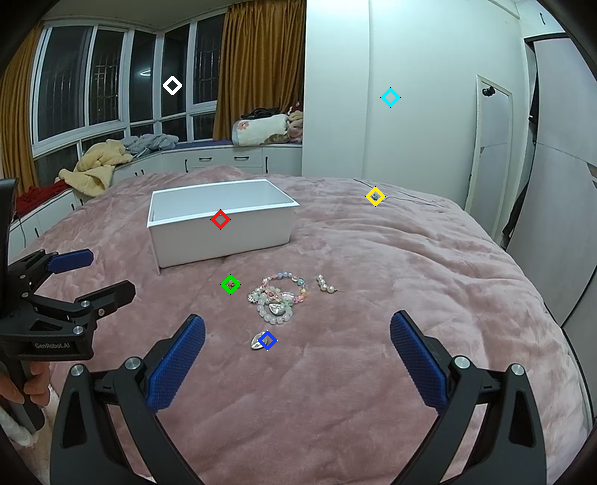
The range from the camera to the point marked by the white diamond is 2045 mm.
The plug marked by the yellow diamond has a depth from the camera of 713 mm.
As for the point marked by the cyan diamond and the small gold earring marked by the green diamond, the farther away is the point marked by the cyan diamond.
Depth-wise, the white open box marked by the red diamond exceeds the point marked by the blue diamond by 92 mm.
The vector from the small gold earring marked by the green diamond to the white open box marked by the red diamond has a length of 114 mm.
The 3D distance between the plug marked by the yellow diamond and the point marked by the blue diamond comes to 593 mm.
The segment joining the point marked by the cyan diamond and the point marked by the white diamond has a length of 2635 mm.
